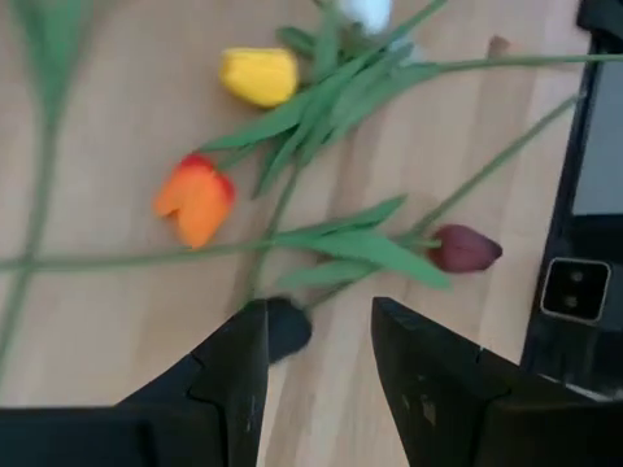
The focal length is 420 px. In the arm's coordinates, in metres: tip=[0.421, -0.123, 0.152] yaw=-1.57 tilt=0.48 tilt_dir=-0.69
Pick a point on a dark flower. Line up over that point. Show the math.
Dark flower: pixel (466, 253)
Where the gripper would land: (216, 273)
Offset right in the image: about 0.159 m
Offset up in the image: about 0.012 m
Image right, in the arm's axes = (cos(yaw), sin(yaw)) = (cos(-1.57), sin(-1.57)) = (0.001, -1.000)
Image up, in the arm's axes = (-sin(yaw), cos(yaw)) = (1.000, 0.001)
Move = offset right * image right + offset up * image up = 0.159 * (0.001, -1.000) + 0.012 * (1.000, 0.001) = (0.012, -0.159) m
New position = tip + move = (0.421, -0.123) + (0.012, -0.159) = (0.433, -0.282) m
Distance to move = sqrt(0.012^2 + (-0.159)^2) = 0.159 m
Lined up already (within 0.02 m)? 0.159 >= 0.02, so no
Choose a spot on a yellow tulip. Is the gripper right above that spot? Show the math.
Yellow tulip: pixel (258, 73)
Where the gripper would land: (216, 273)
Offset right in the image: about 0.017 m
Offset up in the image: about 0.112 m
Image right, in the arm's axes = (cos(yaw), sin(yaw)) = (cos(-1.57), sin(-1.57)) = (0.001, -1.000)
Image up, in the arm's axes = (-sin(yaw), cos(yaw)) = (1.000, 0.001)
Move = offset right * image right + offset up * image up = 0.017 * (0.001, -1.000) + 0.112 * (1.000, 0.001) = (0.112, -0.017) m
New position = tip + move = (0.421, -0.123) + (0.112, -0.017) = (0.533, -0.140) m
Distance to move = sqrt(0.112^2 + (-0.017)^2) = 0.113 m
Lined up (within 0.02 m)? 0.113 >= 0.02, so no
